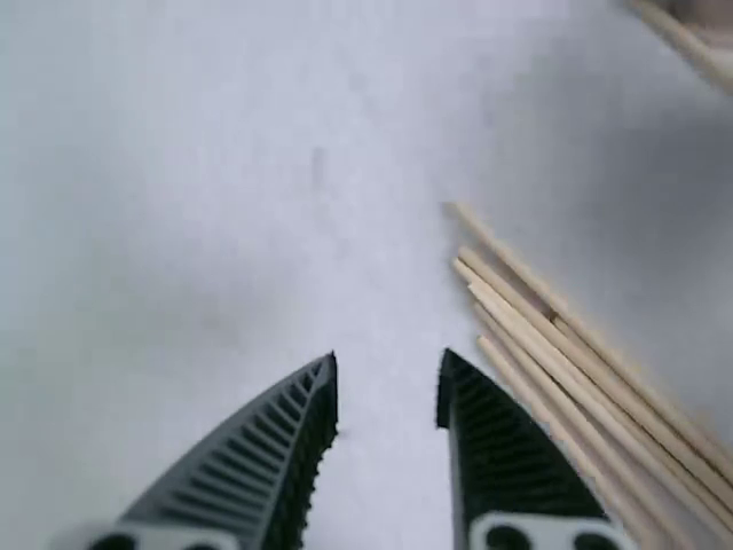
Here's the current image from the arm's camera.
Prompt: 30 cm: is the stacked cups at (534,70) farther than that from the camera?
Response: Stacked cups not visible.

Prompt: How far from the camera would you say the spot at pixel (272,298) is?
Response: Roughly 21.7 cm.

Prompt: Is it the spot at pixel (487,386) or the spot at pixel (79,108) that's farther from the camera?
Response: The spot at pixel (79,108).

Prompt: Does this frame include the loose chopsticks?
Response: Yes.

